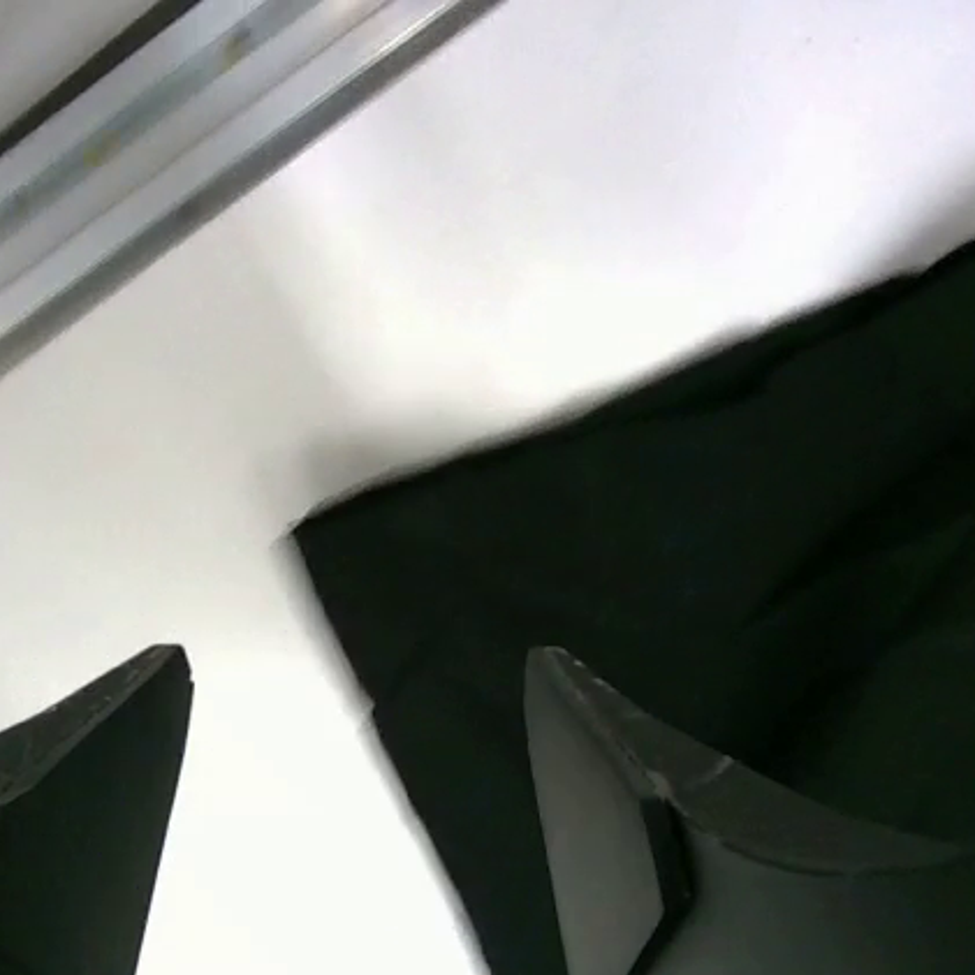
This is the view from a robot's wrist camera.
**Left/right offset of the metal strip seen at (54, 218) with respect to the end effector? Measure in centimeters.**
Just about 9.2 centimeters left.

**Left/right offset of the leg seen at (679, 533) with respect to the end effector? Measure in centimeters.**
Just about 8.1 centimeters right.

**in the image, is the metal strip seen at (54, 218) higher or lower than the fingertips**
The metal strip seen at (54, 218) is higher in the image.

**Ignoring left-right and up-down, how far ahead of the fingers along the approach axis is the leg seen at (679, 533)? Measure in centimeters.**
About 8.0 centimeters, forward only.

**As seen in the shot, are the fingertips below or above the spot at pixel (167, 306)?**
The fingertips appear below the spot at pixel (167, 306) in the shot.

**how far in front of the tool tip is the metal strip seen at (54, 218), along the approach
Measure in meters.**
About 0.154 meters.

